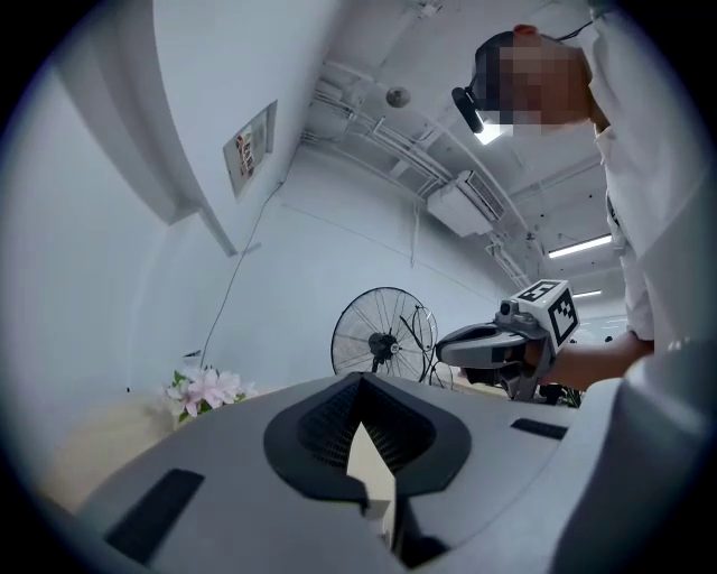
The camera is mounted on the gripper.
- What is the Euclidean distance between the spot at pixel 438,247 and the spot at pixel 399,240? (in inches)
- 31.8 inches
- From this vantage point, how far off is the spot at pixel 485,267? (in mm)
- 3165 millimeters
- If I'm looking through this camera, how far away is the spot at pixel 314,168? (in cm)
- 176.1 centimeters
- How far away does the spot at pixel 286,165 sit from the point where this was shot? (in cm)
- 155.9 centimeters
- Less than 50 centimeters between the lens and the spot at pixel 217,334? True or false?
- false
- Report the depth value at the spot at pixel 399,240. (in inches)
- 85.3 inches
